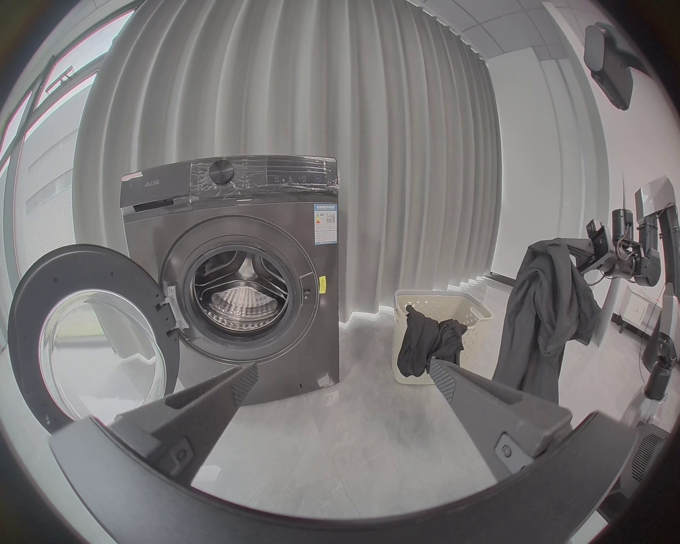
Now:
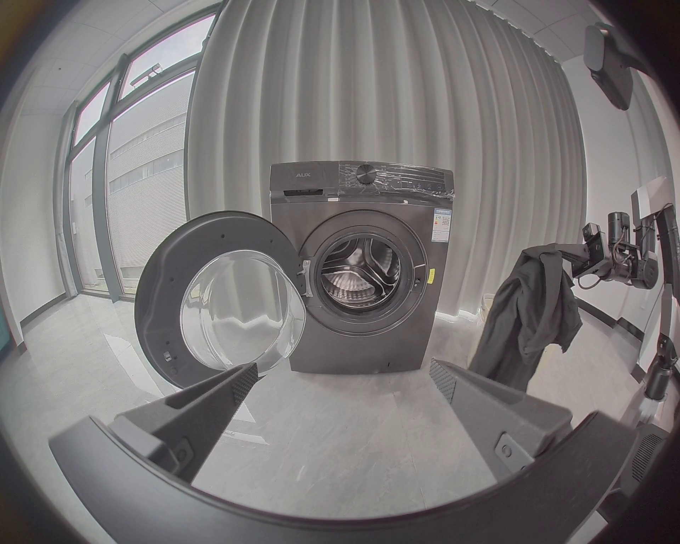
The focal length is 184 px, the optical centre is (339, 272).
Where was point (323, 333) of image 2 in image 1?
[215, 366]
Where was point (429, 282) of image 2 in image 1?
[322, 291]
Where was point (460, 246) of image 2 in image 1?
[369, 241]
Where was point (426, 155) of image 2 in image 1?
[326, 149]
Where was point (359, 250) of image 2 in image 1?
[249, 260]
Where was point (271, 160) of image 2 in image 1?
[149, 167]
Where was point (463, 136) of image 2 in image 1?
[367, 126]
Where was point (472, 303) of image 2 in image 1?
[391, 297]
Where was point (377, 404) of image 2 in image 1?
[295, 433]
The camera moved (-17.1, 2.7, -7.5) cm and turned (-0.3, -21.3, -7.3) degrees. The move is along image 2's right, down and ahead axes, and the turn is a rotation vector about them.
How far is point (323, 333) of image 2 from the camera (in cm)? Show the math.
Same point in image 1: (215, 366)
Lens distortion: too large to triangulate
Estimated depth: about 67.7 cm
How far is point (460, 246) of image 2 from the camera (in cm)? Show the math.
Same point in image 1: (369, 241)
Lens distortion: too large to triangulate
Estimated depth: about 102.5 cm
